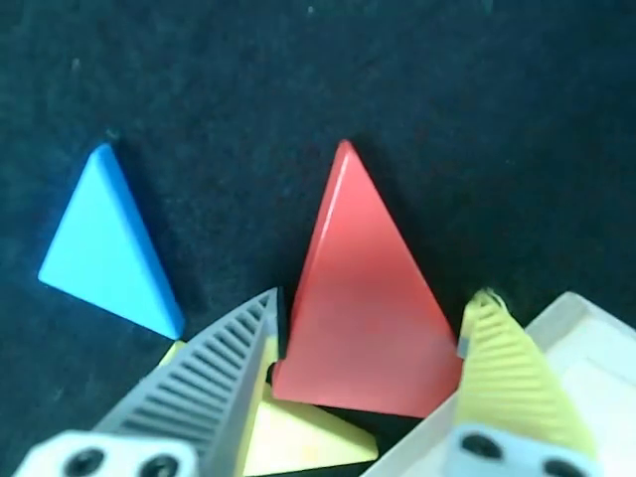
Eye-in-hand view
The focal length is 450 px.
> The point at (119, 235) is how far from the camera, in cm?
Roughly 11 cm.
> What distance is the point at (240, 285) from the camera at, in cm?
About 12 cm.
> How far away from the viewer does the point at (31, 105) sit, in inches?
It's roughly 4 in from the lens.
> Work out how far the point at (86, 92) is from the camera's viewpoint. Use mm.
The point at (86, 92) sits about 98 mm away.
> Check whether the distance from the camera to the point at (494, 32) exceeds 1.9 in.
Yes
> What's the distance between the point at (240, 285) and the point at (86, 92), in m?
~0.06 m
